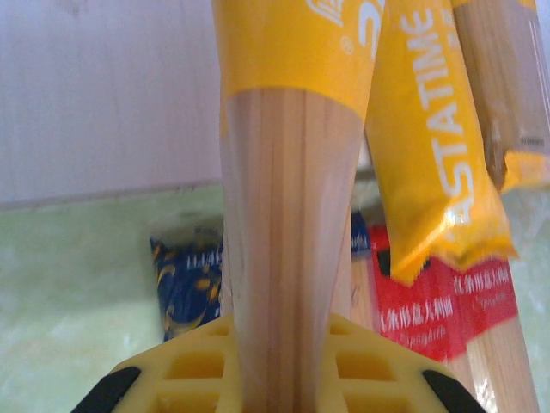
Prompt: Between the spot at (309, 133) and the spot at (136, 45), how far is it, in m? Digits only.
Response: 0.134

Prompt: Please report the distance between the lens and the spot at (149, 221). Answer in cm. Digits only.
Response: 21.1

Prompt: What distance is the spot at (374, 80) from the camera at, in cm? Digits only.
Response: 18.0

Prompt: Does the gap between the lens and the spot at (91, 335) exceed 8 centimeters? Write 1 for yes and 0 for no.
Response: 1

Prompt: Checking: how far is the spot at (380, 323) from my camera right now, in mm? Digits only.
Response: 232

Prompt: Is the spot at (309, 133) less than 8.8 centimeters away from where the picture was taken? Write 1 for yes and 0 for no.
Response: 1

